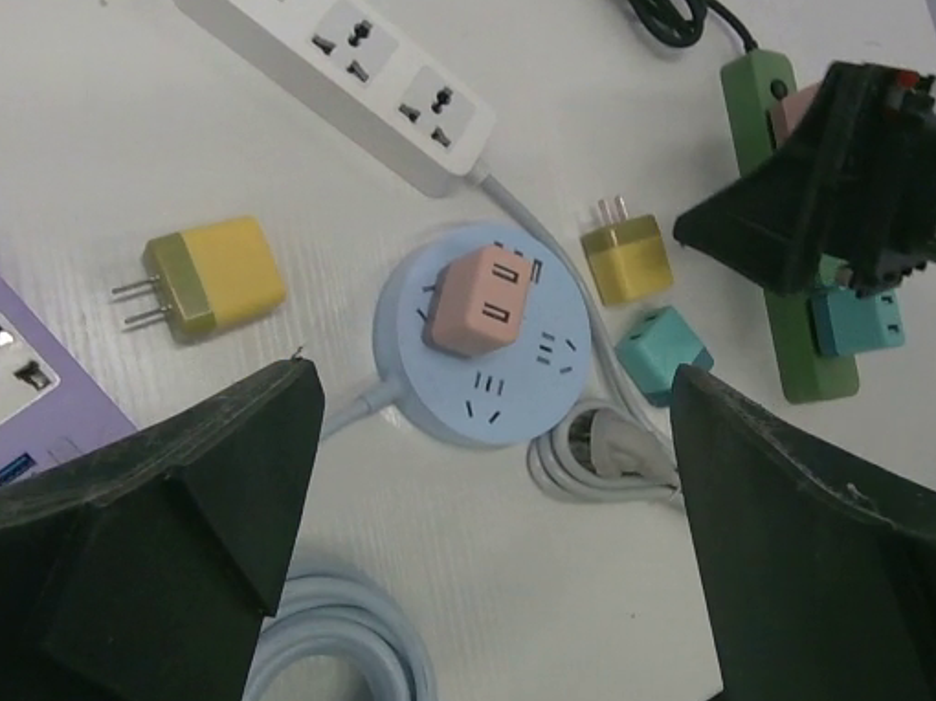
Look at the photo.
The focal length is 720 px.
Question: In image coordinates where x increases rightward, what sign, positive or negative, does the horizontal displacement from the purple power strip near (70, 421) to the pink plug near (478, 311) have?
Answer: positive

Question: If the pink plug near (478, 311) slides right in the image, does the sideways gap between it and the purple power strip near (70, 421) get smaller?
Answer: no

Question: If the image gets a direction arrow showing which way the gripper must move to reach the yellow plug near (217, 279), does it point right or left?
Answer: left

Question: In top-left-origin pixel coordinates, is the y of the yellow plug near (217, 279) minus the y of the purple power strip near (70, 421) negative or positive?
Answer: negative

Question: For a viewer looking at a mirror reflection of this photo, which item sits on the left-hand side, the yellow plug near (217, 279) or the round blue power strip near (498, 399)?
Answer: the round blue power strip

